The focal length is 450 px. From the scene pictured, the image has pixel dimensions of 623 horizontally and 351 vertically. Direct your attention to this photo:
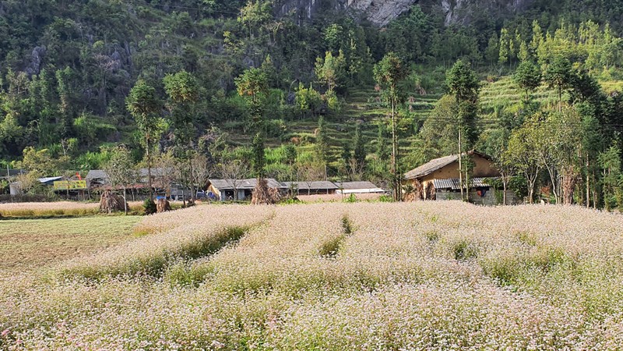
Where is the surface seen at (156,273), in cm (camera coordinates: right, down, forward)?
(-394, 248, 1134)

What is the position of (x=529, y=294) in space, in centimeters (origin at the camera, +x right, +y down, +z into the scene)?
(343, 187, 706)

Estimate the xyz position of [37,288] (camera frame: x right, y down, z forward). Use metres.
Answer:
(-5.45, 2.26, 8.91)

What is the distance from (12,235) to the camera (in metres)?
20.8

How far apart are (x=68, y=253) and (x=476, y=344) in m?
14.3

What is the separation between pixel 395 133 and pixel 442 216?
22.2 meters

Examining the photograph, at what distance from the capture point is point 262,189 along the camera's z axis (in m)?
36.7

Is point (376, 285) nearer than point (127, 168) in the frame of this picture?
Yes

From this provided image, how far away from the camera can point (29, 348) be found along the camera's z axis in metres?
5.71

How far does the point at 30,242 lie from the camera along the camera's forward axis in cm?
1853

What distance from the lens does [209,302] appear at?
23.6 feet

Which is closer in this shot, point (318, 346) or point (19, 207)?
point (318, 346)

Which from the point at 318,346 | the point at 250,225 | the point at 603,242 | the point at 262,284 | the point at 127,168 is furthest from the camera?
the point at 127,168

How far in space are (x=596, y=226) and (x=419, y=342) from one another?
10787 mm

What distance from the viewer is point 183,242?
13.7 meters

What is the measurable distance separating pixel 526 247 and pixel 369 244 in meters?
3.78

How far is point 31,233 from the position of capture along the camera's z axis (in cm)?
2178

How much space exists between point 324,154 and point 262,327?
71911mm

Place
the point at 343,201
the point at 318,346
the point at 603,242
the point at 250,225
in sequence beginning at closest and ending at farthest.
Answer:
the point at 318,346, the point at 603,242, the point at 250,225, the point at 343,201

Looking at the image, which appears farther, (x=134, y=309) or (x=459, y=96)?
(x=459, y=96)

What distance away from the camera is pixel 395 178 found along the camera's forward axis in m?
37.7

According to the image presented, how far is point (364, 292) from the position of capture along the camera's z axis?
297 inches

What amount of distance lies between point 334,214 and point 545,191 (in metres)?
32.5
